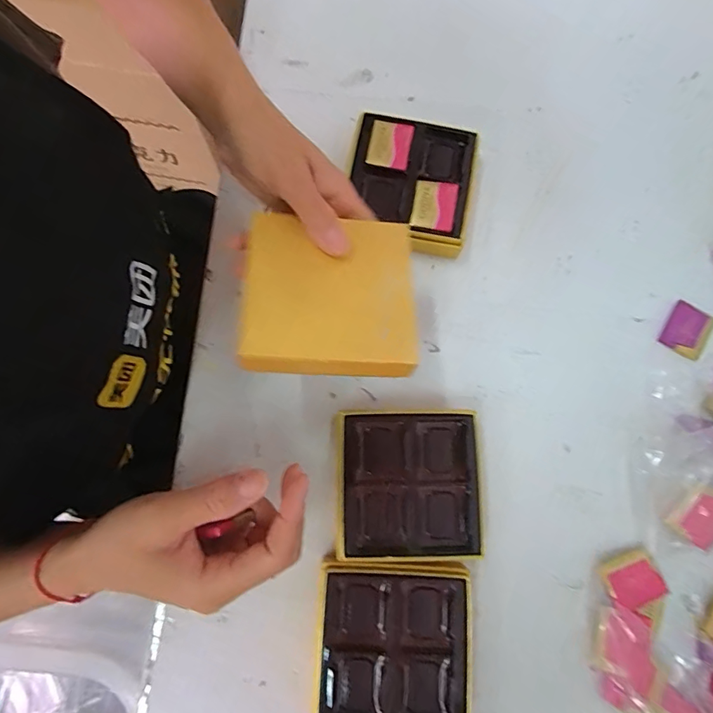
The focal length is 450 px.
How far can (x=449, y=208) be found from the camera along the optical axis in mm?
343

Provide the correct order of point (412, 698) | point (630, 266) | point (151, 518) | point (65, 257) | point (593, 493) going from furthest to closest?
point (65, 257), point (630, 266), point (593, 493), point (412, 698), point (151, 518)

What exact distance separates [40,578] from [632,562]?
0.37m

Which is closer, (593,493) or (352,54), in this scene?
(593,493)

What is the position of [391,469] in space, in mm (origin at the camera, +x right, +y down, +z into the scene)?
(24, 77, 310)

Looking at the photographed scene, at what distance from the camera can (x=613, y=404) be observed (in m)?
0.34

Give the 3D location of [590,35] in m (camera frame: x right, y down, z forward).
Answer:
(0.214, -0.293, 0.414)

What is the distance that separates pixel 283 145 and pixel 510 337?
21.6 centimetres

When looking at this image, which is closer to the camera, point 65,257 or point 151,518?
point 151,518

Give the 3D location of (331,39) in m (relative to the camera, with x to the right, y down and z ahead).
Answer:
(-0.023, -0.287, 0.411)

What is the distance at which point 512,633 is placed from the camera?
31.7 centimetres

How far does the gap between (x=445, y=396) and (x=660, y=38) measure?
39.2cm

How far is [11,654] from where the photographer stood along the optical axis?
38.1cm

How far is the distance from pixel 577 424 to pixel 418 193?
8.35 inches

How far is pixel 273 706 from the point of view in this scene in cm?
30.1

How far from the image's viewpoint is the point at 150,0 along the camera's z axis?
0.30 m

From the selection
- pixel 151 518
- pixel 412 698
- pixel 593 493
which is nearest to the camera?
pixel 151 518

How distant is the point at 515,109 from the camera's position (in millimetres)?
396

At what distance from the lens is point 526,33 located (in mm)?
410

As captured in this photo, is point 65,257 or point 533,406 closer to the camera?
point 533,406

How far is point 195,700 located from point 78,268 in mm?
371

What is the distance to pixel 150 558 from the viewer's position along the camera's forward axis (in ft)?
0.74

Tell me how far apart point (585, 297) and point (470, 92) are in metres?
0.20
